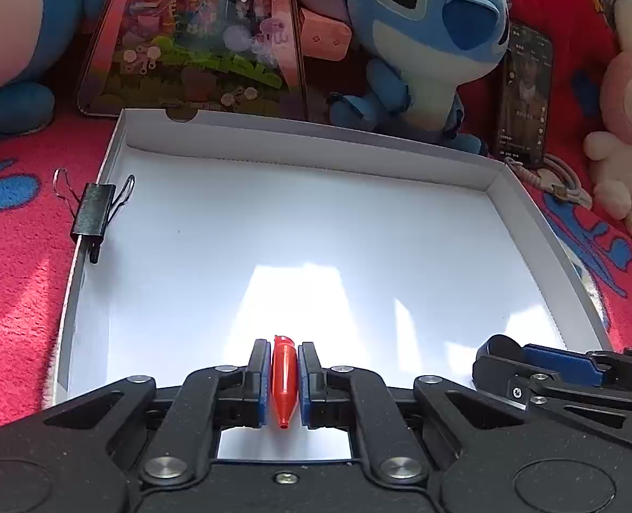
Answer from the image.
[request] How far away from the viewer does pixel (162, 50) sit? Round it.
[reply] Estimated at 0.24 meters.
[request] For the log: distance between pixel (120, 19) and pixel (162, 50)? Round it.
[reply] Best guess: 0.04 meters.
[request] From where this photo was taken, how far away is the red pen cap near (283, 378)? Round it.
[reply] It's roughly 0.14 meters from the lens.
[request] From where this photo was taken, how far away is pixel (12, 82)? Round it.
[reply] Somewhere near 0.20 meters.
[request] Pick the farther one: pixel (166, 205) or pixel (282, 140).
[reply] That would be pixel (282, 140).
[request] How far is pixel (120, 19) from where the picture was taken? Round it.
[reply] I'd say 0.22 meters.
